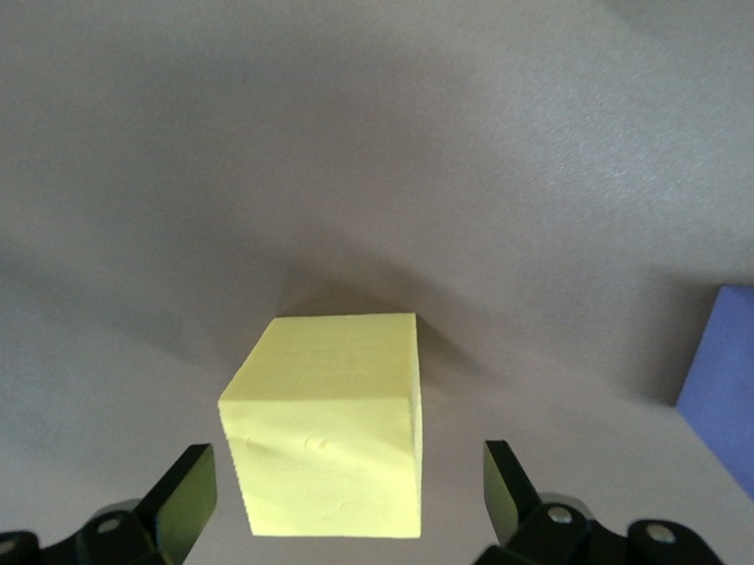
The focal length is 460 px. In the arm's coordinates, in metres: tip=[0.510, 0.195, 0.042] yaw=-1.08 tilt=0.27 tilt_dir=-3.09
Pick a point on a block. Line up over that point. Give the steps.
Block: pixel (321, 409)
Spot straight below the gripper: (349, 450)
Offset right in the picture ≈ -0.006 m
Offset up in the picture ≈ 0.026 m
Picture right, in the arm's axes = (cos(yaw), sin(yaw)) = (cos(-1.08), sin(-1.08)) = (0.471, -0.882)
Picture up, in the arm's axes = (-sin(yaw), cos(yaw)) = (0.882, 0.471)
Move = offset right · picture right + offset up · picture up = -0.006 · (0.471, -0.882) + 0.026 · (0.882, 0.471) = (0.020, 0.018) m
New position = tip + move = (0.510, 0.195) + (0.020, 0.018) = (0.530, 0.213) m
Distance to move = √(0.020² + 0.018²) = 0.027 m
Lined up before the move (within 0.02 m)? 0.027 ≥ 0.02, so no
